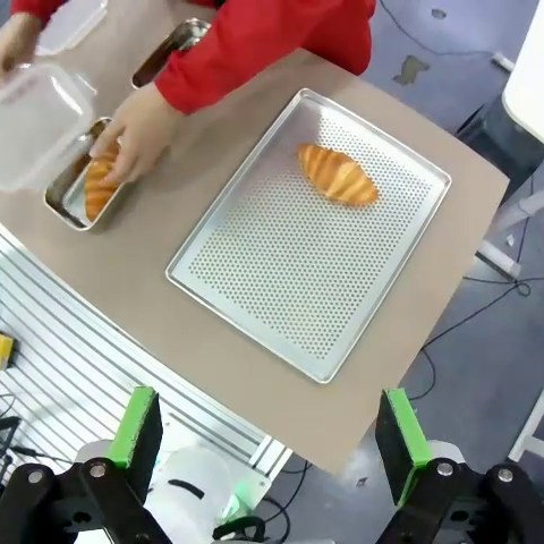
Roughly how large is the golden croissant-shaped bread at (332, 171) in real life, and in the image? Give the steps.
Real size ≈ 14.3 cm
Edge pixels: (301, 145), (369, 203)
Size in pixels = √((369 − 301)² + (203 − 145)²) = 89 px
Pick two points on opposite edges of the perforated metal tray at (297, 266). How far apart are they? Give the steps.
Real size ≈ 30.8 cm
Edge pixels: (232, 177), (392, 284)
Size in pixels = √((392 − 232)² + (284 − 177)²) = 192 px
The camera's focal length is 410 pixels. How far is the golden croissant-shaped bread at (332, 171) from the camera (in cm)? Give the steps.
Depth = focal length × real size ÷ size in pixels = 410 × 14.3 ÷ 89 = 65.9 cm
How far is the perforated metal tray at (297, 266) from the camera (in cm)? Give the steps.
Depth = focal length × real size ÷ size in pixels = 410 × 30.8 ÷ 192 = 65.8 cm
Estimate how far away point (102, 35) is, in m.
0.71
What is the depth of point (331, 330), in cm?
62.2
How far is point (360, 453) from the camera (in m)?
1.47
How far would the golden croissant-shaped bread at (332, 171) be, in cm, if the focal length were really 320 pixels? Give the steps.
Depth = focal length × real size ÷ size in pixels = 320 × 14.3 ÷ 89 = 51.4 cm
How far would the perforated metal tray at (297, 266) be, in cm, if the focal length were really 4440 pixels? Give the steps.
Depth = focal length × real size ÷ size in pixels = 4440 × 30.8 ÷ 192 = 712.2 cm
